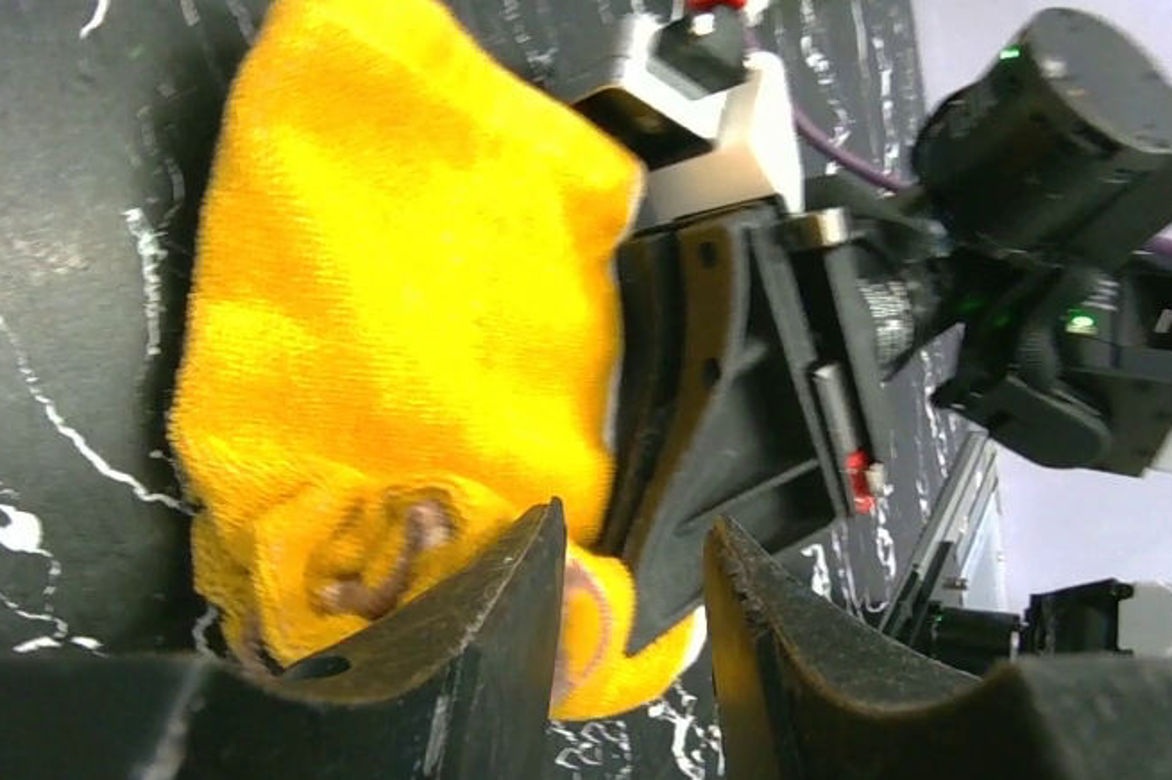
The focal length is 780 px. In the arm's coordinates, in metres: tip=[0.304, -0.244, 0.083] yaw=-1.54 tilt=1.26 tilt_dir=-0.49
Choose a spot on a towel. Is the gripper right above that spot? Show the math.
Towel: pixel (394, 385)
Where the gripper would land: (394, 529)
Error right in the image ~ -0.016 m
Error up in the image ~ 0.032 m
Image right, in the arm's axes = (cos(yaw), sin(yaw)) = (cos(-1.54), sin(-1.54)) = (0.031, -1.000)
Image up, in the arm's axes = (-sin(yaw), cos(yaw)) = (1.000, 0.031)
Move = error right * image right + error up * image up = -0.016 * (0.031, -1.000) + 0.032 * (1.000, 0.031) = (0.032, 0.017) m
Target = tip + move = (0.304, -0.244) + (0.032, 0.017) = (0.336, -0.227) m
Length of the move = sqrt(0.032**2 + 0.017**2) = 0.036 m
Lined up (within 0.02 m)? 0.036 >= 0.02, so no
